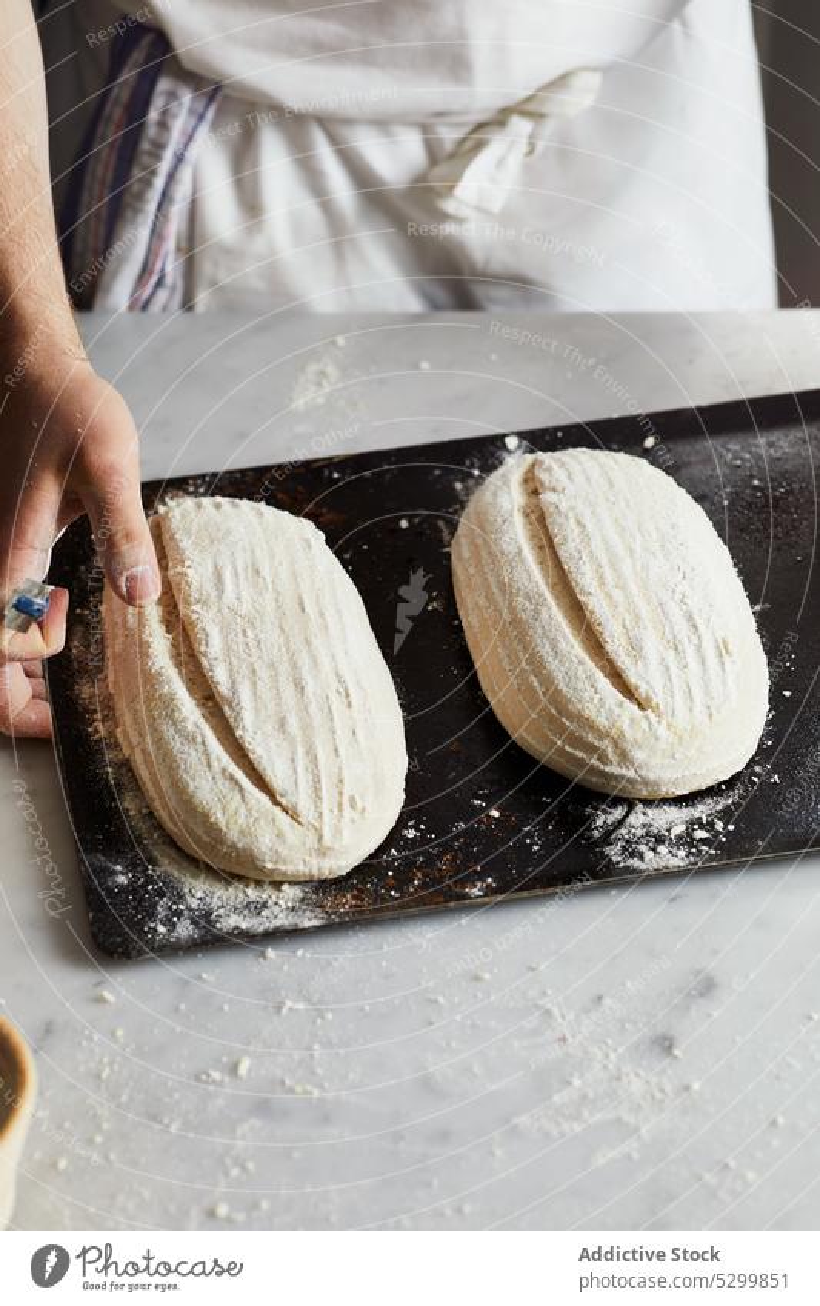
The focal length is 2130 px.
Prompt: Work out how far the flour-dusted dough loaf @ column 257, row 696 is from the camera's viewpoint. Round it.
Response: 1.1 m.

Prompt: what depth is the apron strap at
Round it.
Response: 1.3 m.

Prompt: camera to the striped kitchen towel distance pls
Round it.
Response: 1.3 m.

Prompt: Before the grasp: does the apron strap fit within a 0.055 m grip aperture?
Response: Yes.

